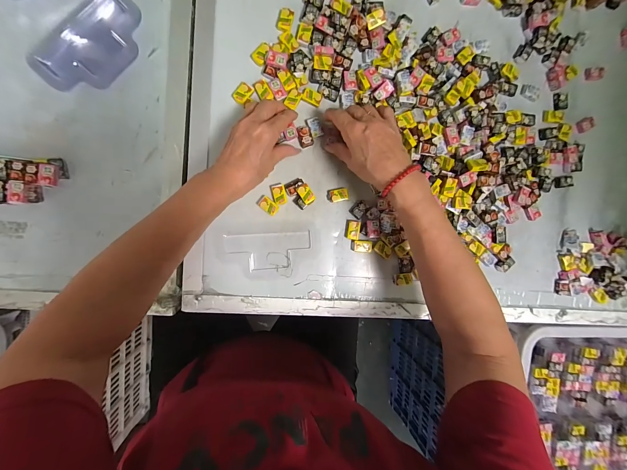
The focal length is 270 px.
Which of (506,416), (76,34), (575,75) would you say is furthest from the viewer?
(575,75)

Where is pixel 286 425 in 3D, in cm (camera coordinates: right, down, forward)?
(-2.4, 16.8, 23.3)

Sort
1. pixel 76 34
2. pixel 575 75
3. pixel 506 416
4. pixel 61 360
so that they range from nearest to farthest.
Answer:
pixel 61 360
pixel 506 416
pixel 76 34
pixel 575 75

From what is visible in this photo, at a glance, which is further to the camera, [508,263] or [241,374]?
[508,263]

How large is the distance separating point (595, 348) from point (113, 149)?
91.3 cm

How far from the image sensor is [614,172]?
1.458 feet

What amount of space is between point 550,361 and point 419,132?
520mm

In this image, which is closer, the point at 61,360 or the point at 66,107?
the point at 61,360

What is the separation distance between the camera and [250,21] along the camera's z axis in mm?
353

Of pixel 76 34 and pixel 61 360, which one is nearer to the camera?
pixel 61 360

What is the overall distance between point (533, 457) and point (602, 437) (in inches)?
24.00

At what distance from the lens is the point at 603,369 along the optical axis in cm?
53.6

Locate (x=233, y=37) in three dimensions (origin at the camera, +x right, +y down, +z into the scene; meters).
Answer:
(-0.106, -0.261, 0.352)

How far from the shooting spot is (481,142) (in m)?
0.392

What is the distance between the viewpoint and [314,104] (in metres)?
0.363

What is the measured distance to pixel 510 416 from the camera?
9.00 inches

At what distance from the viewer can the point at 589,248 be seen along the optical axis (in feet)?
1.449

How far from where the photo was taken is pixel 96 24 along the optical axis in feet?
1.065

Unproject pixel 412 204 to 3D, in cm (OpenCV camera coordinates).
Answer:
(10.4, -3.3, 27.9)

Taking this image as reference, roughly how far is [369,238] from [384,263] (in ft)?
0.155

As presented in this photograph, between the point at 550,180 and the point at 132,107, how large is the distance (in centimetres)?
61.7

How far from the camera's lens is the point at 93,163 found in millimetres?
348

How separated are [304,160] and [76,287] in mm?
281
